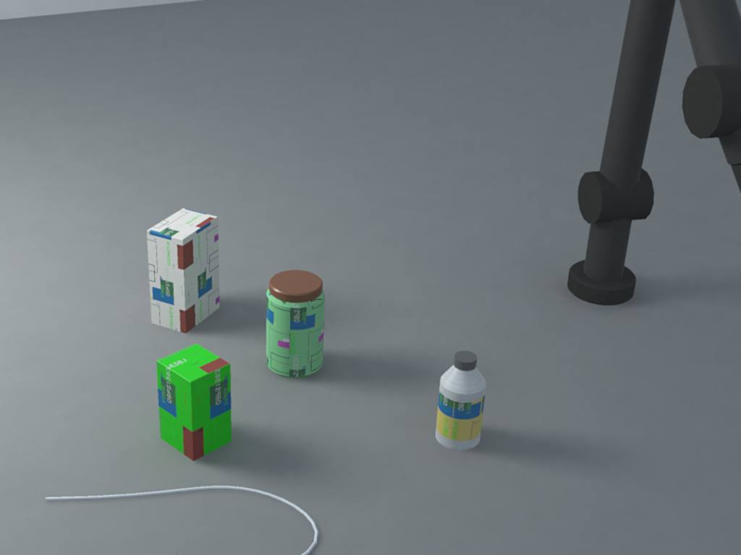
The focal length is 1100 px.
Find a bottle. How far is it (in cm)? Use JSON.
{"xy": [461, 403], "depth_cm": 144.9}
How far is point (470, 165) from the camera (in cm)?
241.6
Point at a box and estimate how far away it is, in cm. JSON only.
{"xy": [184, 269], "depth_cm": 167.0}
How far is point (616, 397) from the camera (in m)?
1.616
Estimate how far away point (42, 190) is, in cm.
218.8
